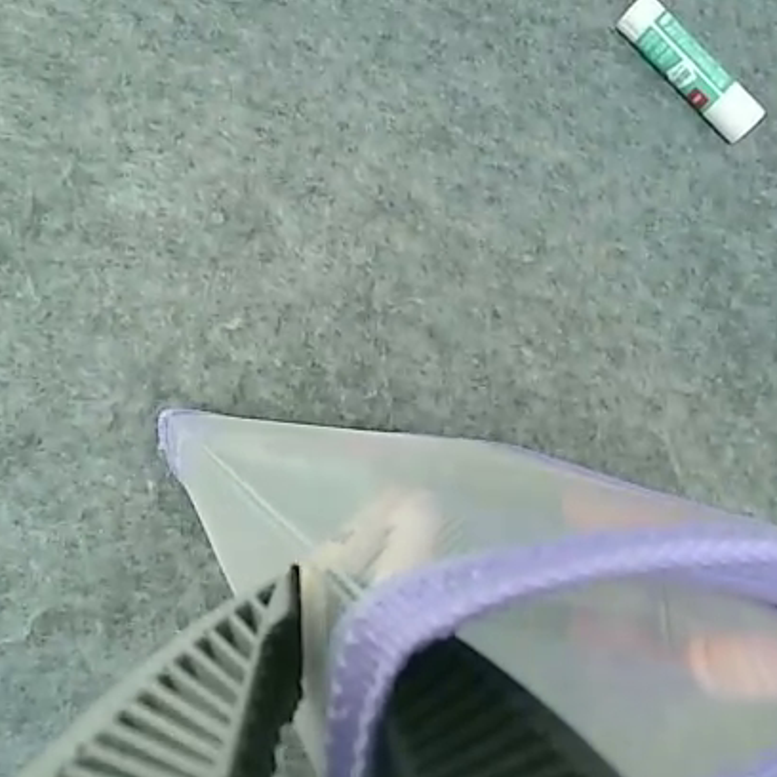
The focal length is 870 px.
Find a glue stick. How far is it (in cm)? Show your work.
Pixel: (688, 65)
Opposite edges: (673, 86), (707, 52)
Size in the image = sqrt((707 - 673)^2 + (86 - 52)^2) = 48 px
Real size ≈ 1.8 cm
Depth = focal length * real size / size in the image = 870 * 1.8 / 48 = 32.6 cm
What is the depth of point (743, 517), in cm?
33.6
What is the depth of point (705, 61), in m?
0.347
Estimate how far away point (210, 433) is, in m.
0.257
